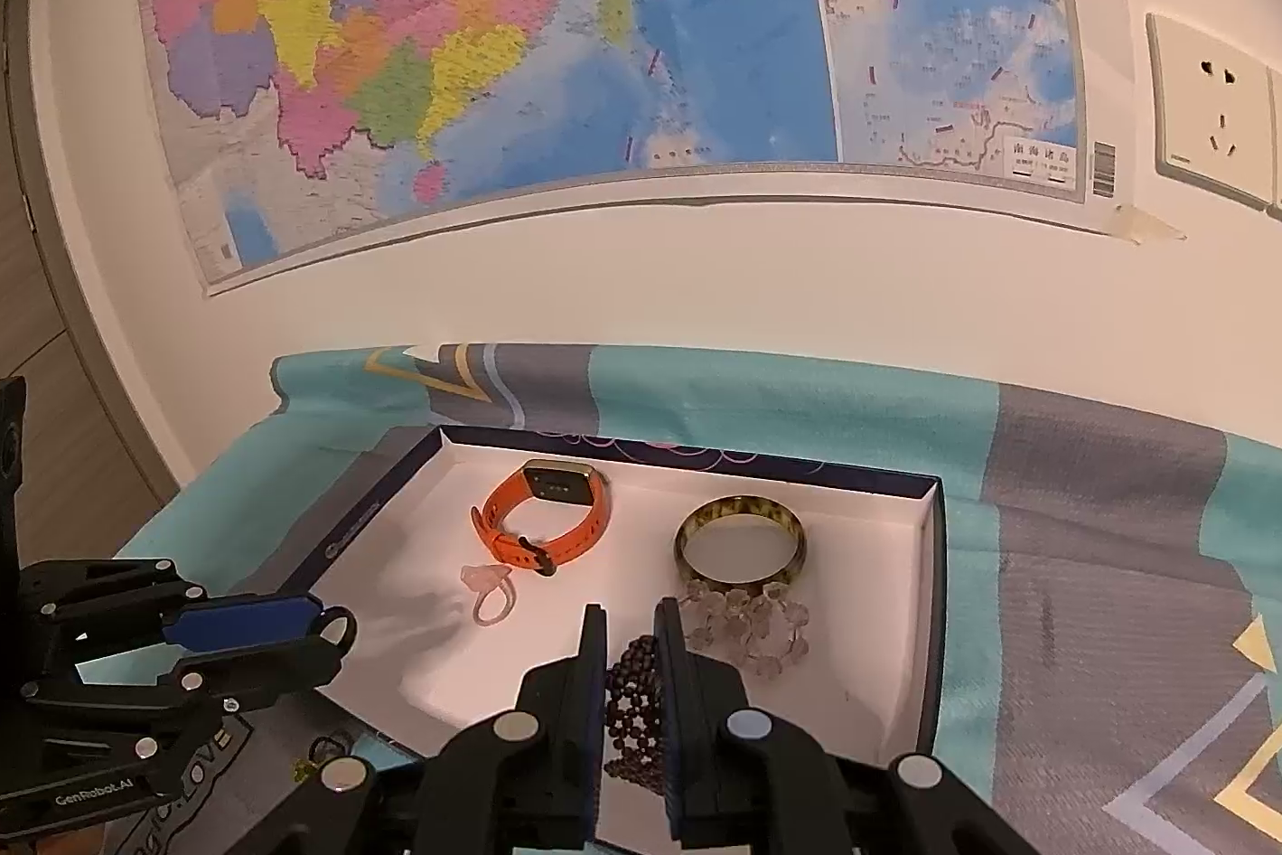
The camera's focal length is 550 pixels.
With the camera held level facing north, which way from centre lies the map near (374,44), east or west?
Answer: west
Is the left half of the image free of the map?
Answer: no
